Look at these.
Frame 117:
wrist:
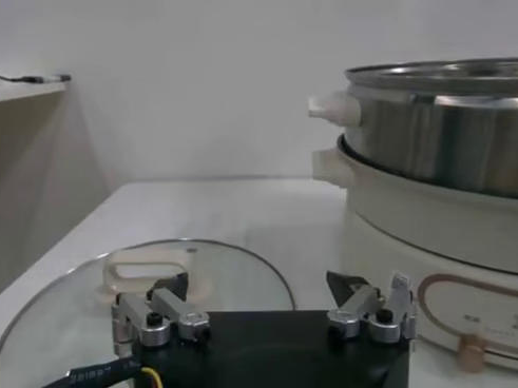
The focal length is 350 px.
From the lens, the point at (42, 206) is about 76.1 cm away.
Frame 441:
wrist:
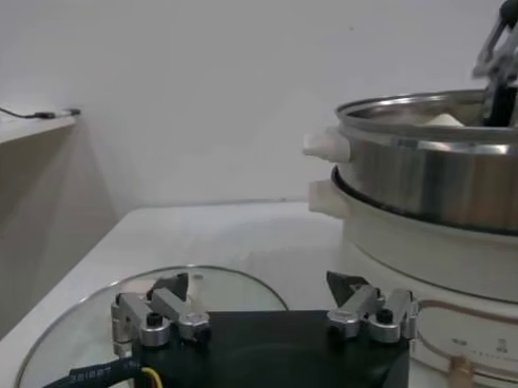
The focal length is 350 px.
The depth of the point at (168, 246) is 58.2 cm.
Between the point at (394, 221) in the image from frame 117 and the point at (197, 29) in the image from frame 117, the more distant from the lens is the point at (197, 29) in the image from frame 117.
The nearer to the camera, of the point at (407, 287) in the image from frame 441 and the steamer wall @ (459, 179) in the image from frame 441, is the steamer wall @ (459, 179) in the image from frame 441.
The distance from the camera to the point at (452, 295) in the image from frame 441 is 28.3 cm.
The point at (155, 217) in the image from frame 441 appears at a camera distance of 70.2 cm.
